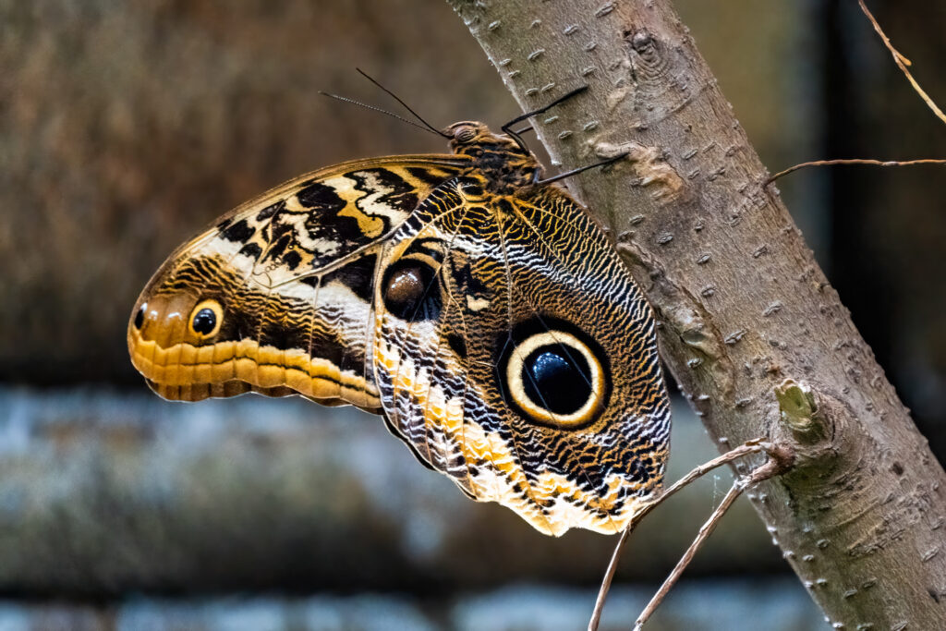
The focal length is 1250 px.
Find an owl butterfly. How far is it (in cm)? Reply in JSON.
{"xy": [430, 322], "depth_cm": 19.2}
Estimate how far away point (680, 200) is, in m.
0.161
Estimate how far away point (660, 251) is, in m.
0.163
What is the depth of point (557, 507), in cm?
18.1
